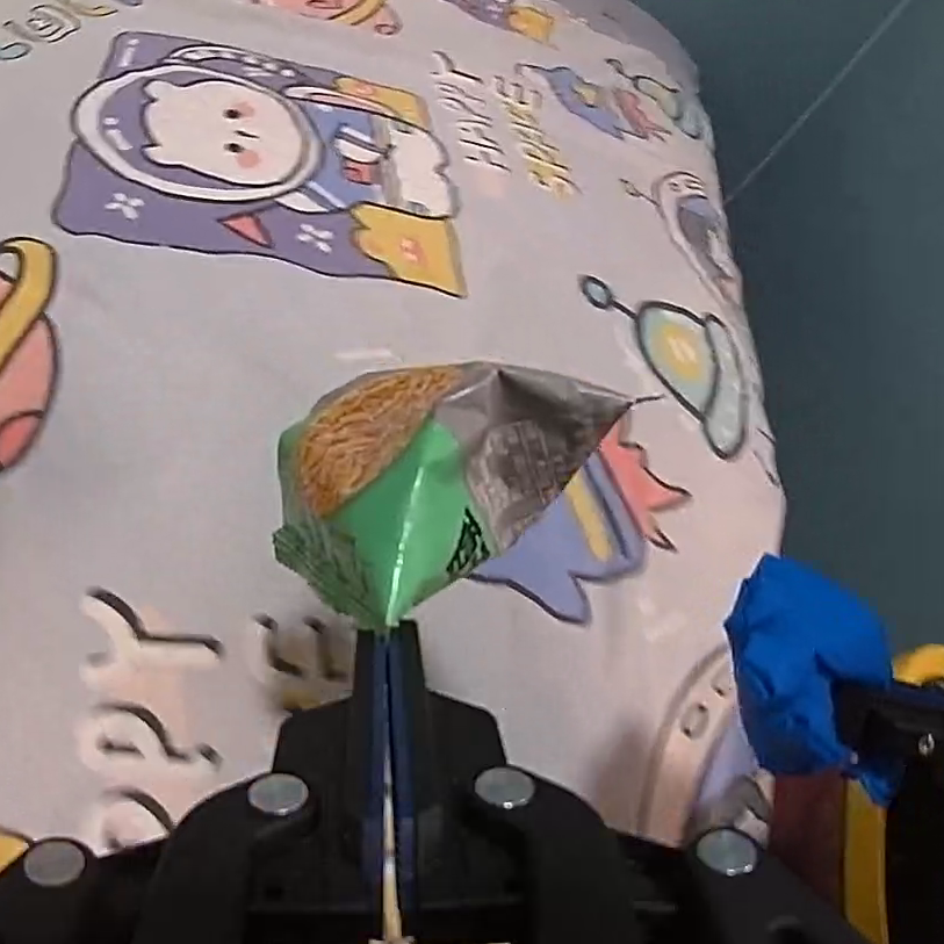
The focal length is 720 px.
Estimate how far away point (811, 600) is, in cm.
18.0
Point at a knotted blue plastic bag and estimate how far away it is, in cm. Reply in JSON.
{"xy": [798, 632], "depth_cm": 17.1}
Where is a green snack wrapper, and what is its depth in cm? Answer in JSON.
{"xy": [411, 475], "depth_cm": 12.6}
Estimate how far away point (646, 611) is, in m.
0.346
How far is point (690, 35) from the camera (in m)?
1.283
